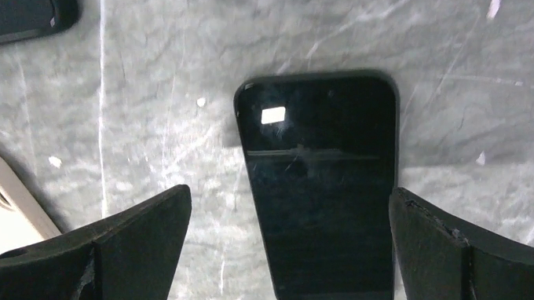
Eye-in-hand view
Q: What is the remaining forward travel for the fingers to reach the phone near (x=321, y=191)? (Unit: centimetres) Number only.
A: 1.2
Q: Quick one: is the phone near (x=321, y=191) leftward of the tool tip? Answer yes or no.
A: no
